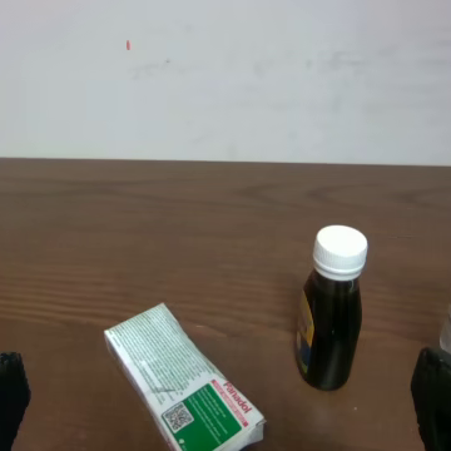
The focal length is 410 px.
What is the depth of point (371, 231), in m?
0.440
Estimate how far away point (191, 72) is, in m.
0.546
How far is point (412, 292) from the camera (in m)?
0.356
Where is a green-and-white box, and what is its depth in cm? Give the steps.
Position in the image: (181, 395)
Opposite edges: (152, 413), (210, 361)
Size in the image = sqrt((210 - 152)^2 + (413 - 361)^2) = 78 px
Actual size: about 4.6 cm
Depth = focal length * actual size / size in the image = 410 * 4.6 / 78 = 24.2 cm
